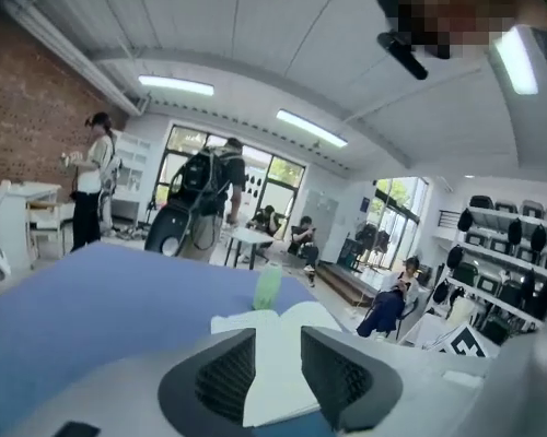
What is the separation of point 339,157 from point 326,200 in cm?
119.8

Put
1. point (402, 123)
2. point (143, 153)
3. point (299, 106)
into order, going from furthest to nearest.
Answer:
point (143, 153) > point (299, 106) > point (402, 123)

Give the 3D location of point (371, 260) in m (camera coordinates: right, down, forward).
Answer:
(3.354, 1.366, 4.988)

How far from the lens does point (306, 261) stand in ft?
10.270

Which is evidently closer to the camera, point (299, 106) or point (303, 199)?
point (299, 106)

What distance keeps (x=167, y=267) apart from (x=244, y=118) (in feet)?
13.131

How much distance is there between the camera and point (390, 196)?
5.162m

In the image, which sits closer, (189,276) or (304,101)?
(189,276)

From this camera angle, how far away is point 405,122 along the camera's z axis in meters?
1.972

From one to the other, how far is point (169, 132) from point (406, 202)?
799.2 cm

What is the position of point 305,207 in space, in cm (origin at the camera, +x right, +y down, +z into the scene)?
(79.0, -29.2, 404.7)

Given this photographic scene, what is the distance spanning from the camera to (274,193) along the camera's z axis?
464.4 centimetres

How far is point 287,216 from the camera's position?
4768 mm

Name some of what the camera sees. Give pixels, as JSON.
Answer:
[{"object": "notebook", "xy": [287, 339]}]

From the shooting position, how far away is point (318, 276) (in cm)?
355.0

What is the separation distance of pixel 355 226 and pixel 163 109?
624.9 cm

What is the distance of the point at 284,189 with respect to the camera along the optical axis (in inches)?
184.99

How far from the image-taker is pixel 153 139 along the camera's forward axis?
3.585 meters
